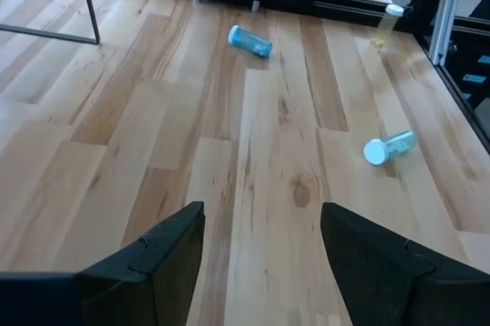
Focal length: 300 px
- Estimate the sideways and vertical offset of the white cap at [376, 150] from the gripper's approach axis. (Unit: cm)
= 13.5 right; 3.8 down
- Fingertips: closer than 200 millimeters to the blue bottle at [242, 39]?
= No
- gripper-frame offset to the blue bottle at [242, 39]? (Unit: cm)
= 1.0 left; 8.3 up; 37.0 forward
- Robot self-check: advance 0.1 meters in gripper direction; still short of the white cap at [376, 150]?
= Yes
